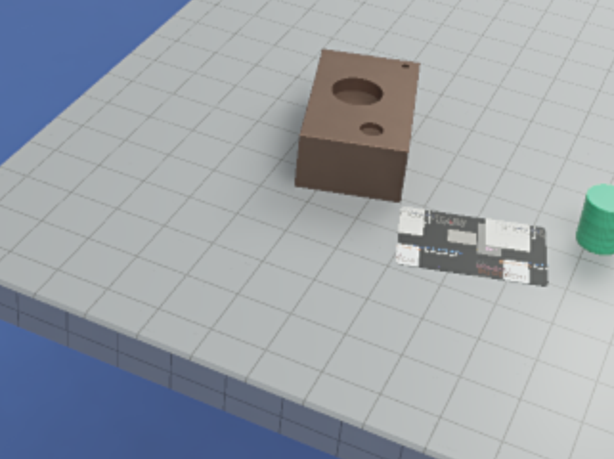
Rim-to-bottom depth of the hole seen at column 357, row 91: 1.0 cm
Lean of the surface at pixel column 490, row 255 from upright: 90°
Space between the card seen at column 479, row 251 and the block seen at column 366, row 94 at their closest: 0.5 cm
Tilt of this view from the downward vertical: 52°
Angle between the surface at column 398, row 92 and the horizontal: 0°
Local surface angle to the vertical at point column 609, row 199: 89°
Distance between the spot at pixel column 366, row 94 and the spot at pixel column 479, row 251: 13.5 cm
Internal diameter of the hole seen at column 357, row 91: 3.3 cm
